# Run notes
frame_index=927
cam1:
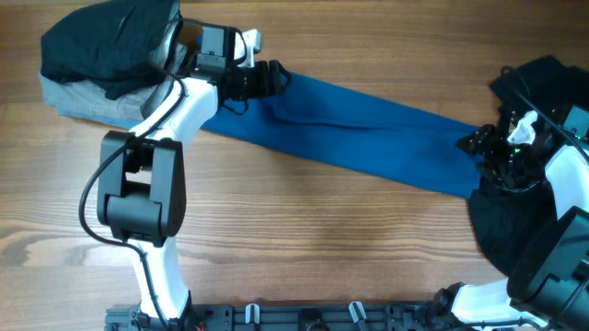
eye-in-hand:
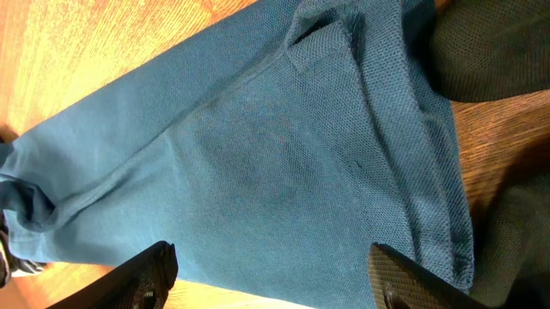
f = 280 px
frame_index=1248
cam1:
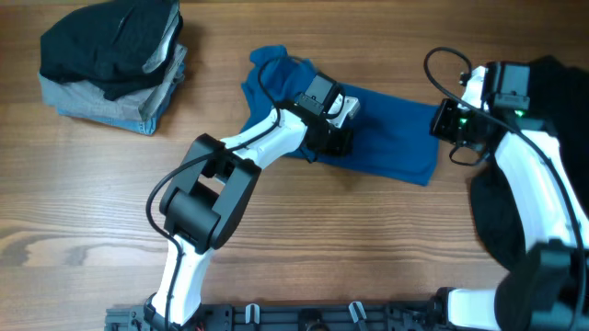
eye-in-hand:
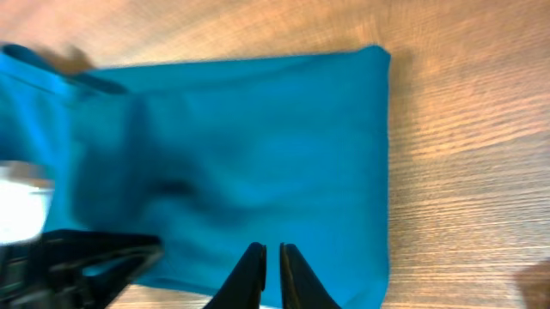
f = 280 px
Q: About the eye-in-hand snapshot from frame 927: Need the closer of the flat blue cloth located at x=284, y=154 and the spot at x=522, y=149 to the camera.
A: The spot at x=522, y=149
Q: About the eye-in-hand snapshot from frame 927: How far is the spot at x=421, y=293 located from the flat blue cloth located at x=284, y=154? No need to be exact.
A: About 94 mm
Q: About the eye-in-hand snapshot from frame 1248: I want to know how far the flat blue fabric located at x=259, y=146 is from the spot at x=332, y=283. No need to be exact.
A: About 114 mm
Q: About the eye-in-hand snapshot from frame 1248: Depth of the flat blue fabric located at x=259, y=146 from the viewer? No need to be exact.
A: About 216 mm
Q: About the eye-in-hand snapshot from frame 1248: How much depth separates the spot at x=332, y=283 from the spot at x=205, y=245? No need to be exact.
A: About 34 mm
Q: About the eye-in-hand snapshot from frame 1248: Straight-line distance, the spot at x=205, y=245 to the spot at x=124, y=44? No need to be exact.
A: About 202 mm
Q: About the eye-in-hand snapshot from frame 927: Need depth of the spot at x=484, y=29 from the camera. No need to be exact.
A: About 90 mm
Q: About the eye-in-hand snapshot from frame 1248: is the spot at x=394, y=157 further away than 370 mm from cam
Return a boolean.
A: False
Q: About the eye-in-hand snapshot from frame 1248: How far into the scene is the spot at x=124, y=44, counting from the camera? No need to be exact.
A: About 262 mm
